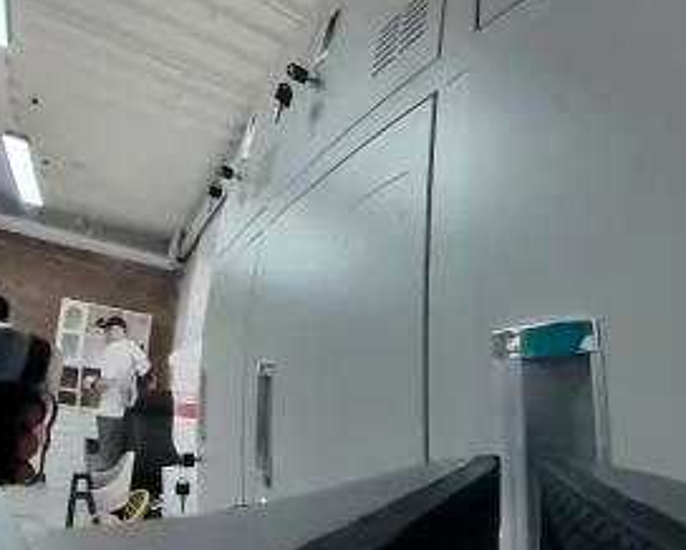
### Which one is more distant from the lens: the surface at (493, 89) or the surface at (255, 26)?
The surface at (255, 26).

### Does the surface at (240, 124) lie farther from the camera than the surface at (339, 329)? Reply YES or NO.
YES.

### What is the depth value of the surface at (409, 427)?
17.5 centimeters.

